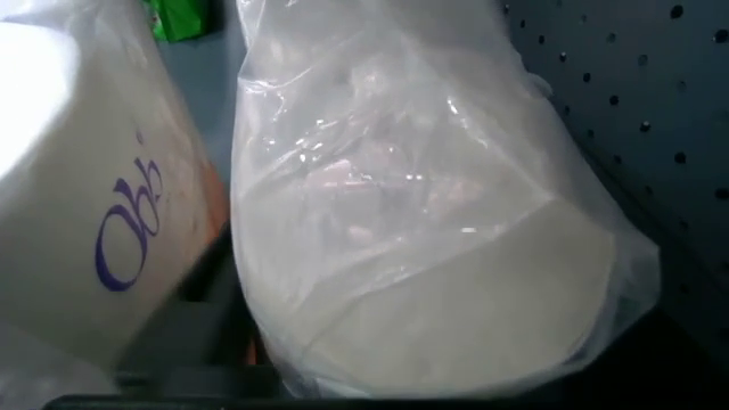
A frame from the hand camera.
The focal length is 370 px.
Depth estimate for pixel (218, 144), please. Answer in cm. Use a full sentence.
Pixel (218, 144) is at a depth of 29.4 centimetres.
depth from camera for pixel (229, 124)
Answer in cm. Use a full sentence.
From the lens, pixel (229, 124) is about 30.9 centimetres away.
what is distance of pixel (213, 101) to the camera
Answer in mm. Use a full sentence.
The camera sees pixel (213, 101) at a depth of 327 millimetres.
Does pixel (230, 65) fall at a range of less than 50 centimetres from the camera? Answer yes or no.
Yes
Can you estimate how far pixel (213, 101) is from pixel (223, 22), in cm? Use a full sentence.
A straight line from pixel (223, 22) to pixel (213, 101) would be 13.7 centimetres long.
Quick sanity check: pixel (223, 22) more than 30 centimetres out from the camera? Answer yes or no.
Yes
